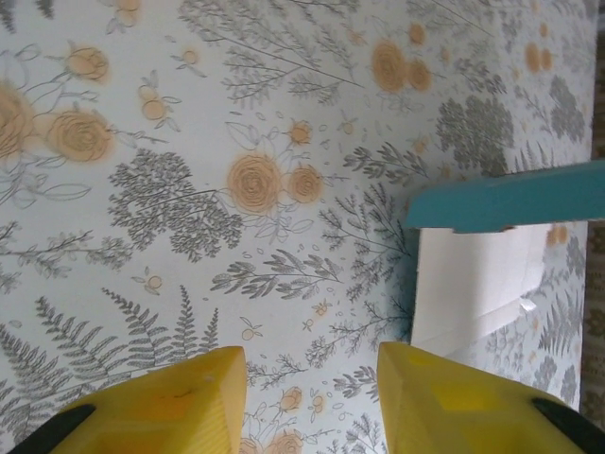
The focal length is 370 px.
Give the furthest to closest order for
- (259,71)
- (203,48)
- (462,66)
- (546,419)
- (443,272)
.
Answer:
(462,66) > (443,272) > (259,71) > (203,48) > (546,419)

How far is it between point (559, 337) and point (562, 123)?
0.316m

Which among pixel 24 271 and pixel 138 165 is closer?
pixel 24 271

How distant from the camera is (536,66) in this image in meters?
0.488

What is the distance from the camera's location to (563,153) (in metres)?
0.541

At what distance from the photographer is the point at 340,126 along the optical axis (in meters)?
0.298

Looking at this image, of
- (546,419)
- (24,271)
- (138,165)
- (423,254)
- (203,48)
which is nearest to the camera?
(546,419)

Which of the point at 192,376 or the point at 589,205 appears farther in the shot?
the point at 589,205

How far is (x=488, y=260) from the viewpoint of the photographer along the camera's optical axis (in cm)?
40.6

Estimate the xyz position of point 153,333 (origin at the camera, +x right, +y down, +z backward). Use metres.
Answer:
(-0.091, 0.063, -0.220)

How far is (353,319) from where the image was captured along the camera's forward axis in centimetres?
30.9

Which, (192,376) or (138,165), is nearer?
(192,376)

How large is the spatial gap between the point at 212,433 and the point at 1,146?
190mm

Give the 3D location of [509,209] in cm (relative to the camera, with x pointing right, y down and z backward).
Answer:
(14.8, -1.3, -26.7)

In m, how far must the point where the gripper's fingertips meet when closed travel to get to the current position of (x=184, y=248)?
0.158

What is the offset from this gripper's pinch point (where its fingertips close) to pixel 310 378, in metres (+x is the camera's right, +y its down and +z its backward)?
(0.002, 0.083, -0.192)

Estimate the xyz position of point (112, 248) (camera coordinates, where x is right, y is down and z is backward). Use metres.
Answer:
(-0.109, 0.012, -0.207)

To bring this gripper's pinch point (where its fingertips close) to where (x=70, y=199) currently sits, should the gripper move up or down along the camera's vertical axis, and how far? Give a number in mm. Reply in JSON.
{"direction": "up", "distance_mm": 50}

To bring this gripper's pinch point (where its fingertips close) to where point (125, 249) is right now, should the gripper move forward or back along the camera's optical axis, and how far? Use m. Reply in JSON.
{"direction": "forward", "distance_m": 0.116}

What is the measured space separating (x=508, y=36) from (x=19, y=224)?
525 mm

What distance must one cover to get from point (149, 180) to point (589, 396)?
76.8 cm

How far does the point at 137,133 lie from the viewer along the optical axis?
21.3cm

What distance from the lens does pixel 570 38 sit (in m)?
0.547

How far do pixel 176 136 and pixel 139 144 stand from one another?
0.073ft

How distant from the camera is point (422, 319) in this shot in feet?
1.142

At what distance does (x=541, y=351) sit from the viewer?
0.508 meters

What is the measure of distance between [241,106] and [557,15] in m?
0.534
